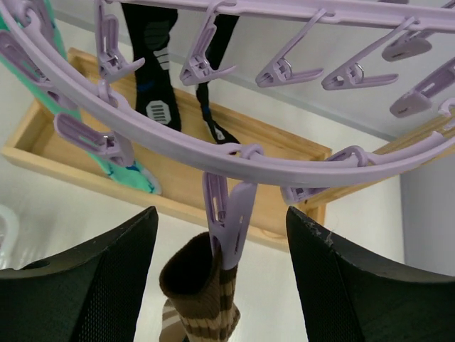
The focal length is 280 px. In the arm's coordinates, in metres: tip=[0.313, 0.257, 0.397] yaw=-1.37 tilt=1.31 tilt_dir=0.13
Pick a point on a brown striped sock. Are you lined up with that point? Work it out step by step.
Brown striped sock: pixel (202, 299)
Where the gripper would land, going straight down: (220, 211)
Gap right in the picture ≈ -0.001 m
Gap up in the picture ≈ -0.044 m
Picture right, in the arm's axes = (cos(yaw), sin(yaw)) = (cos(-1.37), sin(-1.37)) = (0.199, -0.980)
Picture up, in the arm's axes = (-sin(yaw), cos(yaw)) = (0.980, 0.199)
Move = gap right * picture right + gap up * picture up = -0.001 * (0.199, -0.980) + (-0.044) * (0.980, 0.199) = (-0.043, -0.008) m
Target = tip + move = (0.313, 0.257) + (-0.043, -0.008) = (0.270, 0.249) m
Distance to move = sqrt((-0.043)^2 + (-0.008)^2) = 0.044 m
Lined up (within 0.02 m)? 0.044 >= 0.02, so no
